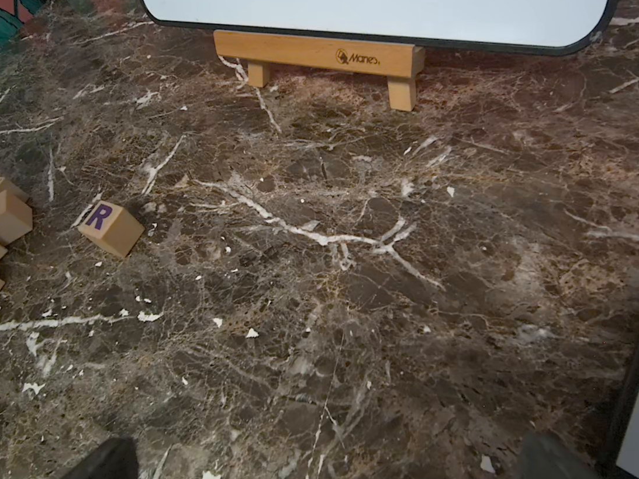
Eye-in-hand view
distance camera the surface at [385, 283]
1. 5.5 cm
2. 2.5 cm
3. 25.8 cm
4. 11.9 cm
3. 25.8 cm
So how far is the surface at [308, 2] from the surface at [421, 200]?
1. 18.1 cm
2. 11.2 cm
1. 18.1 cm
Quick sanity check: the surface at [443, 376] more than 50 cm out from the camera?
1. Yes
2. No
2. No
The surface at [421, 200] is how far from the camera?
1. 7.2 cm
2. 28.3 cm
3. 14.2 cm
2. 28.3 cm
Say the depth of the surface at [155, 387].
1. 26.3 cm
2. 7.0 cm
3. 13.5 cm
1. 26.3 cm
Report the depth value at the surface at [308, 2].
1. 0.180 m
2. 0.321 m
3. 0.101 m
2. 0.321 m
